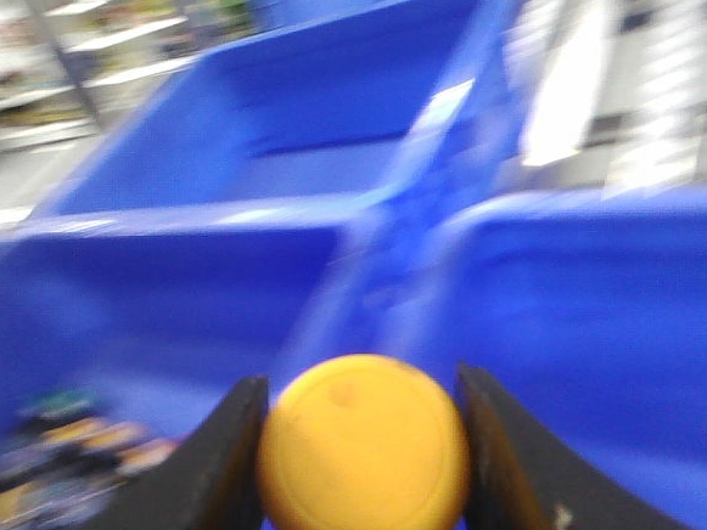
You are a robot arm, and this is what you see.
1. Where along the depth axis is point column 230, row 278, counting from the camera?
487 millimetres.
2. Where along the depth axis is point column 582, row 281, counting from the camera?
322 millimetres.
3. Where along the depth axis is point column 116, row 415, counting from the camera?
536 millimetres.
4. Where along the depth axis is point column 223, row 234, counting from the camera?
439 millimetres.
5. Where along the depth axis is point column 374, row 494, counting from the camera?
92 millimetres.
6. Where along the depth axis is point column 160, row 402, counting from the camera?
532 millimetres.
